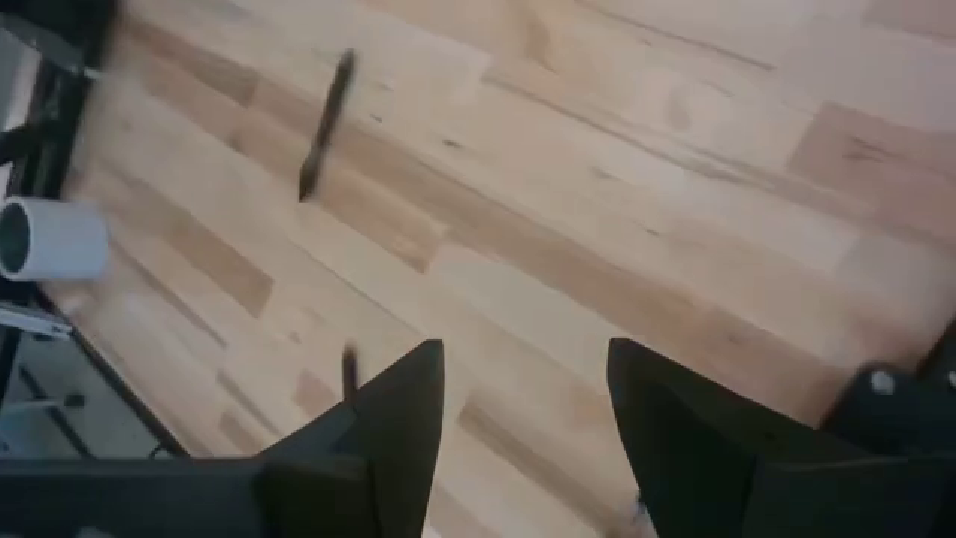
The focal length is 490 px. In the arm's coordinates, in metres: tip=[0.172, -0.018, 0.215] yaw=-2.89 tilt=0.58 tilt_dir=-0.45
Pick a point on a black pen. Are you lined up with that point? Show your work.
Black pen: at (326, 123)
Going straight down, the gripper lands at: (654, 300)
Error right in the picture ≈ -0.288 m
Error up in the picture ≈ 0.156 m
Picture right, in the arm's axes = (cos(yaw), sin(yaw)) = (cos(-2.89), sin(-2.89)) = (-0.969, -0.249)
Picture up, in the arm's axes = (-sin(yaw), cos(yaw)) = (0.249, -0.969)
Move = error right × picture right + error up × picture up = -0.288 × (-0.969, -0.249) + 0.156 × (0.249, -0.969) = (0.318, -0.079) m
Goal = tip + move = (0.172, -0.018) + (0.318, -0.079) = (0.490, -0.097) m
Distance to move = √(0.318² + (-0.079)²) = 0.328 m
Lined up (within 0.02 m)? 0.328 ≥ 0.02, so no
